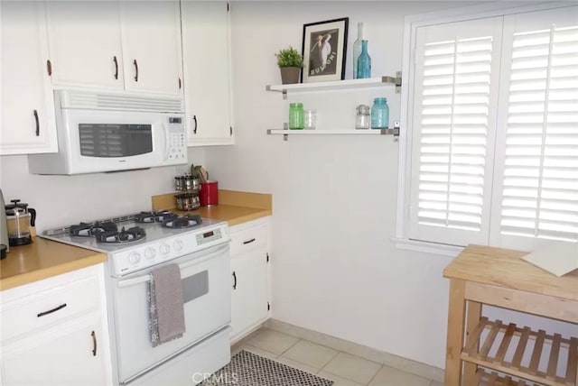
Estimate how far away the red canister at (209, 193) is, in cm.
313.7
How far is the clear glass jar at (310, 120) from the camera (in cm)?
271.7
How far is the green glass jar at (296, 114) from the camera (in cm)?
270.8
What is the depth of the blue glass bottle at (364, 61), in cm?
241.4
